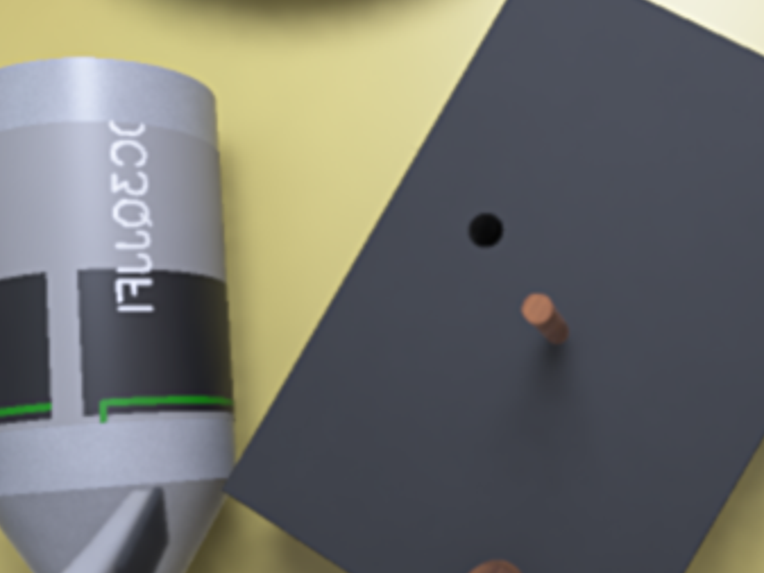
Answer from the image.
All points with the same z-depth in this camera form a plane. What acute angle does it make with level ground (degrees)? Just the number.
16

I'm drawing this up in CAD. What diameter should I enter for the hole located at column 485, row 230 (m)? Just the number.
0.008

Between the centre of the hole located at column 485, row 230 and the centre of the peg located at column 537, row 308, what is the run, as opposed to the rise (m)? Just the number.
0.028

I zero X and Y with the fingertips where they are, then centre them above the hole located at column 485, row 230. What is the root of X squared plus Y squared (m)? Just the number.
0.061

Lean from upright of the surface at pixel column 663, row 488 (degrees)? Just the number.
90

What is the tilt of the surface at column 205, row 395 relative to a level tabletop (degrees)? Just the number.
74

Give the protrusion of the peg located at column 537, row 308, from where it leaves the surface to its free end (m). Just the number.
0.040

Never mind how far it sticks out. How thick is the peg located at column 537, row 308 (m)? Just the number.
0.005

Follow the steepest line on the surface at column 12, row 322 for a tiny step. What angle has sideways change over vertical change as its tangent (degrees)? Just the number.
77

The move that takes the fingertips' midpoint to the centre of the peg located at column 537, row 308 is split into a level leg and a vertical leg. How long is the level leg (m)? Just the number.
0.034

